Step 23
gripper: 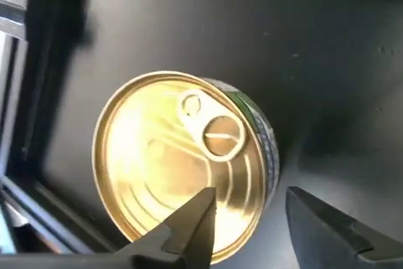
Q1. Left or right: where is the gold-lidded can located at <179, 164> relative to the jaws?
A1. My answer: left.

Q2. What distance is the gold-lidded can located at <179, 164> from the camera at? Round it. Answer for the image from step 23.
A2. Close to 5 inches.

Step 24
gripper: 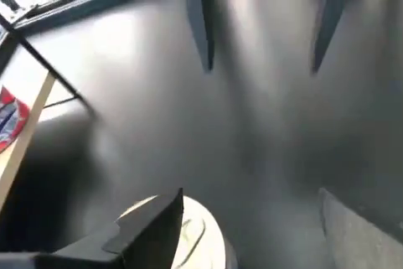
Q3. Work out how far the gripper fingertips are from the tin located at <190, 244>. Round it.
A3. About 2 inches straight-line.

